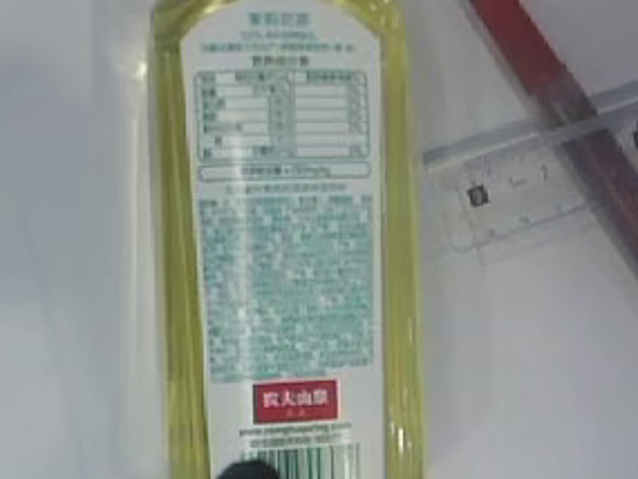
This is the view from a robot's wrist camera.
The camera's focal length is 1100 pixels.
Prompt: How do the point at (173, 361) and the point at (627, 283) compare, which is closer to the camera?
Response: It's the point at (173, 361).

Prompt: please estimate depth for the point at (433, 86)
Answer in cm.
Response: Roughly 31.1 cm.

Prompt: Report the depth value at the point at (507, 70). Answer in cm.
Response: About 31.2 cm.

Prompt: How far back from the lens is the point at (260, 305)? Answer in cm.
Response: 24.3 cm, roughly.

Prompt: Work out how far the point at (314, 292) is from the camera's viewpoint. Answer in cm.
Response: I'd estimate 24.4 cm.

Prompt: From where this photo was taken, how far away is the point at (560, 166)? Answer in cm.
Response: Depth: 30.3 cm.

Prompt: Report the point-to-point distance between the point at (627, 283) and the point at (507, 70). Answer in cm.
Response: Straight line: 7.1 cm.

